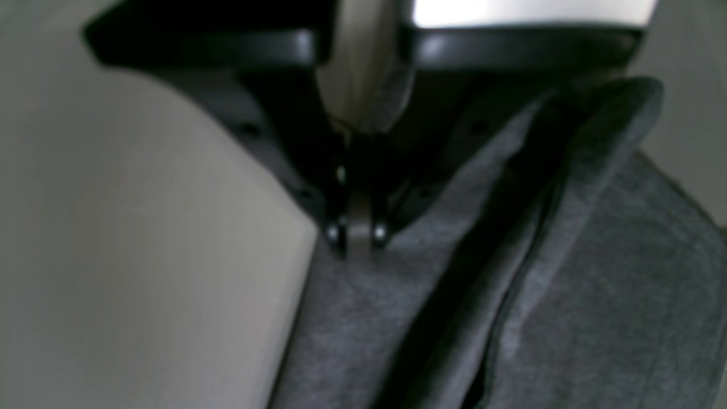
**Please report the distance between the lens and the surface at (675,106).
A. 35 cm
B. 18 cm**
B. 18 cm

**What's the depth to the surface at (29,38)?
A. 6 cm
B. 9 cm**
B. 9 cm

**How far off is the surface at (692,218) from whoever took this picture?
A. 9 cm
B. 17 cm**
B. 17 cm

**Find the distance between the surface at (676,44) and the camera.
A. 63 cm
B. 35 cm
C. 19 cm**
C. 19 cm

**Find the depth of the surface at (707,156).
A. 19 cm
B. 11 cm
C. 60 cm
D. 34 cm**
A. 19 cm

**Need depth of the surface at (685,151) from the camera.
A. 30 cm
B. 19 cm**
B. 19 cm

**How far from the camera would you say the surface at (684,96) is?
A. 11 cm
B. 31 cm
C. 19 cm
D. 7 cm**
C. 19 cm

